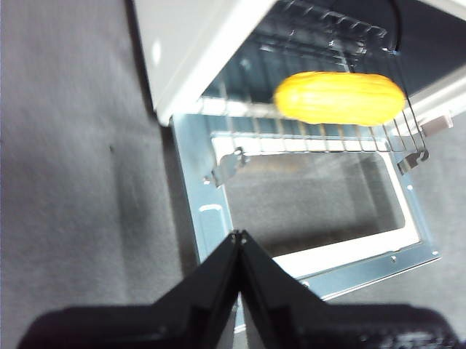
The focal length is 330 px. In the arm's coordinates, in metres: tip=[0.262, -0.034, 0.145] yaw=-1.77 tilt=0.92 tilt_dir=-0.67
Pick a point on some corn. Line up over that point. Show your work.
Corn: at (313, 97)
Where the gripper would land: (138, 288)
Error right in the image ≈ 0.101 m
Error up in the image ≈ 0.146 m
Image right, in the arm's axes = (cos(yaw), sin(yaw)) = (cos(-1.77), sin(-1.77)) = (-0.198, -0.980)
Image up, in the arm's axes = (-sin(yaw), cos(yaw)) = (0.980, -0.198)
Move = error right × image right + error up × image up = 0.101 × (-0.198, -0.980) + 0.146 × (0.980, -0.198) = (0.123, -0.128) m
Goal = tip + move = (0.262, -0.034) + (0.123, -0.128) = (0.385, -0.162) m
Distance to move = √(0.123² + (-0.128)²) = 0.178 m
Lined up already (within 0.02 m)? 0.178 ≥ 0.02, so no
